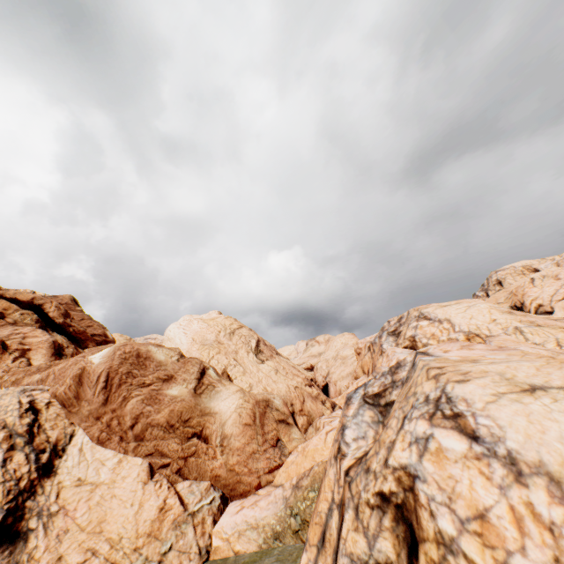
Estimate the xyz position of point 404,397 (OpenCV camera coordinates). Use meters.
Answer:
(3.58, 3.37, 8.27)

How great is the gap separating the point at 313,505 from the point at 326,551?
318 inches

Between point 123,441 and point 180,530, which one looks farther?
point 123,441

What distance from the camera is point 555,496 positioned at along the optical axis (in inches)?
176

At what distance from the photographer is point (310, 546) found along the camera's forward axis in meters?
8.57

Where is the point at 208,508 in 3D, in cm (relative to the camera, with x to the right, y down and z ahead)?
(-450, 1381, 1723)

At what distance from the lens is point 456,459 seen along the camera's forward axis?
5754mm

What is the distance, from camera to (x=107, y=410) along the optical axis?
771 inches

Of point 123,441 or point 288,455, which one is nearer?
point 123,441

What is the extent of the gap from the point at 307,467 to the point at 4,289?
131ft

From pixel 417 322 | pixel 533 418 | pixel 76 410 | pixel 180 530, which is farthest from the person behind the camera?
pixel 417 322

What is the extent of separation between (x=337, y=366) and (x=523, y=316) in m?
41.0

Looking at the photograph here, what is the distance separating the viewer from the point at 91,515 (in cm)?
1522

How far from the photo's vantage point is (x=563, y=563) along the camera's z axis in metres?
4.04

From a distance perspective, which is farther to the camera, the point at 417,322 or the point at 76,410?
the point at 417,322

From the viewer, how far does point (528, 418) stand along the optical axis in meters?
5.41

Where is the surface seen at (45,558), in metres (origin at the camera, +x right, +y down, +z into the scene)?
(-11.17, 13.04, 13.31)

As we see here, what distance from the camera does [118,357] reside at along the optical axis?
21766mm

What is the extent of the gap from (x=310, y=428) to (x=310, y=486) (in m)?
9.52

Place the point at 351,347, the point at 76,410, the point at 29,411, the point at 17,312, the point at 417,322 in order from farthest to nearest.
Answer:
the point at 351,347, the point at 17,312, the point at 417,322, the point at 76,410, the point at 29,411

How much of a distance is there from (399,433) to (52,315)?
1691 inches

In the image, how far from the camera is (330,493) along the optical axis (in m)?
8.95

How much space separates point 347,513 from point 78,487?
17.3m
